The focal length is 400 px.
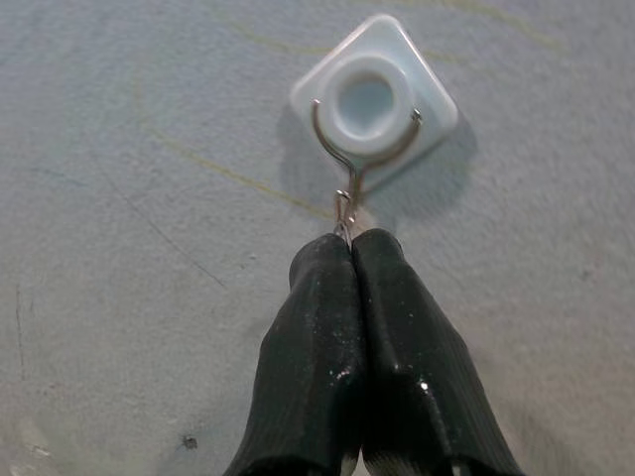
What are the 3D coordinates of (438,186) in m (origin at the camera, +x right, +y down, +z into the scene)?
(0.039, -0.015, 0.131)

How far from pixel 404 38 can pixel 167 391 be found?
0.18 metres

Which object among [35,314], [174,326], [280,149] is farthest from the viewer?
[35,314]

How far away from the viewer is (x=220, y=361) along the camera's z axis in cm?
17.5

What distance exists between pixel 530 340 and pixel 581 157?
6.0cm

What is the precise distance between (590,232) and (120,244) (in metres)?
0.18

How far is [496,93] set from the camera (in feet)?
0.40

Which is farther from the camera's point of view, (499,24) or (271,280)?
(271,280)

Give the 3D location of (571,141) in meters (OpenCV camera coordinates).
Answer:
(0.074, -0.027, 0.117)

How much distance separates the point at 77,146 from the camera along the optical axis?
0.594 feet

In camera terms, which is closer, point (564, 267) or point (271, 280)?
point (564, 267)

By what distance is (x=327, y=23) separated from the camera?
0.439 ft

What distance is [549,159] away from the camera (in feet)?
0.39

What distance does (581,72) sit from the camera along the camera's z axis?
4.45 inches

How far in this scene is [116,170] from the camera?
0.580 feet

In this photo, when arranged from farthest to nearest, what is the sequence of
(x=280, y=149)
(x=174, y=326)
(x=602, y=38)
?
(x=174, y=326) → (x=280, y=149) → (x=602, y=38)

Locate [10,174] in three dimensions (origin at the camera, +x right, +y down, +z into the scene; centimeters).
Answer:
(-15.1, -2.9, 19.6)

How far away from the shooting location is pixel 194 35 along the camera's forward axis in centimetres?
15.2

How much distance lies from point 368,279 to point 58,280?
0.19m

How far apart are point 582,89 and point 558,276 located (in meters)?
0.06

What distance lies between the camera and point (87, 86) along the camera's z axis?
0.17 m

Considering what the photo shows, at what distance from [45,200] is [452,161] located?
0.611 feet

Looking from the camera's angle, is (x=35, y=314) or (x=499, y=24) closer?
(x=499, y=24)
